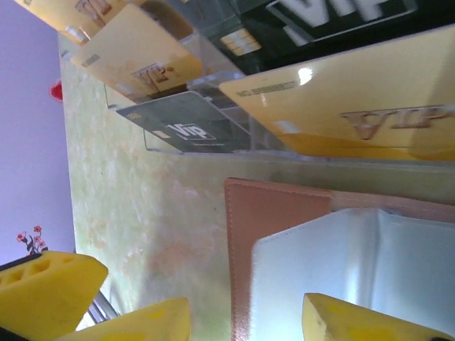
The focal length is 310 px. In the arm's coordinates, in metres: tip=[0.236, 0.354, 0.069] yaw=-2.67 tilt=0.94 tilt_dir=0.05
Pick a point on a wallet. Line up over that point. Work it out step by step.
Wallet: pixel (263, 209)
Where the gripper would land: (258, 304)
Error right in the picture ~ -0.036 m
Error up in the picture ~ 0.022 m
Picture right, in the arm's axes = (cos(yaw), sin(yaw)) = (cos(-2.67), sin(-2.67)) = (-0.891, -0.454)
Picture up, in the arm's axes = (-sin(yaw), cos(yaw)) = (0.454, -0.891)
Move = error right * picture right + error up * picture up = -0.036 * (-0.891, -0.454) + 0.022 * (0.454, -0.891) = (0.042, -0.003) m
Goal = tip + move = (0.236, 0.354) + (0.042, -0.003) = (0.278, 0.351) m
Length of the move = sqrt(0.042**2 + (-0.003)**2) = 0.042 m
Already lined up (within 0.02 m)? 0.042 >= 0.02, so no
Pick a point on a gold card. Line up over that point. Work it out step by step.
Gold card: pixel (133, 55)
Where the gripper would land: (258, 304)
Error right in the picture ~ -0.060 m
Error up in the picture ~ 0.089 m
Picture right, in the arm's axes = (cos(yaw), sin(yaw)) = (cos(-2.67), sin(-2.67)) = (-0.891, -0.454)
Picture up, in the arm's axes = (-sin(yaw), cos(yaw)) = (0.454, -0.891)
Move = error right * picture right + error up * picture up = -0.060 * (-0.891, -0.454) + 0.089 * (0.454, -0.891) = (0.094, -0.052) m
Goal = tip + move = (0.236, 0.354) + (0.094, -0.052) = (0.330, 0.302) m
Length of the move = sqrt(0.094**2 + (-0.052)**2) = 0.107 m
Already lined up (within 0.02 m)? 0.107 >= 0.02, so no
